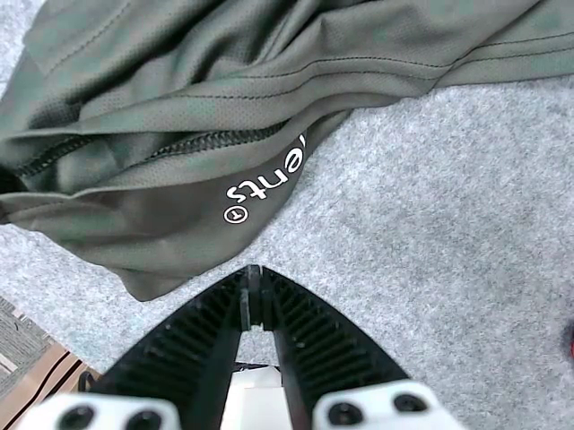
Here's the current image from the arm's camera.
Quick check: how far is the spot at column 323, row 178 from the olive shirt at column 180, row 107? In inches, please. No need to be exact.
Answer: around 4 inches
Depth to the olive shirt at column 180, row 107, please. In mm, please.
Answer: around 134 millimeters
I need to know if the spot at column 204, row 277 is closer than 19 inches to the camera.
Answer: yes
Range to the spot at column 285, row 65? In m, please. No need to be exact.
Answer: around 0.14 meters
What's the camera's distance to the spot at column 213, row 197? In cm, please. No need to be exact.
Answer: around 19 centimeters
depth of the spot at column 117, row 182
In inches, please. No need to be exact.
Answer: around 5 inches
